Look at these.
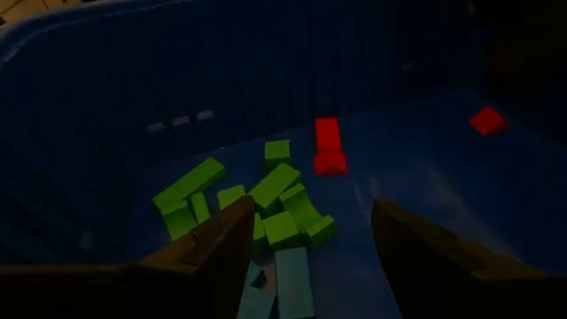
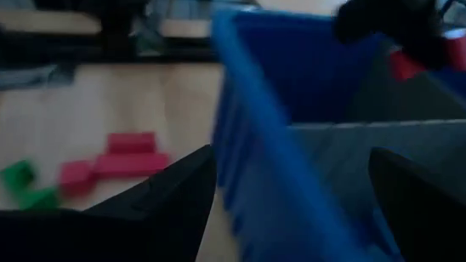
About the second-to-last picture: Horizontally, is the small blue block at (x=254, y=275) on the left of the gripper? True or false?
true
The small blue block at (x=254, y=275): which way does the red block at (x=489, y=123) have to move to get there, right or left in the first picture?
left
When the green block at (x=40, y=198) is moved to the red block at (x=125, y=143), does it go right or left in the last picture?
right
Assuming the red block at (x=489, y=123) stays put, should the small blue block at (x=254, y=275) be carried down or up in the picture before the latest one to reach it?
up
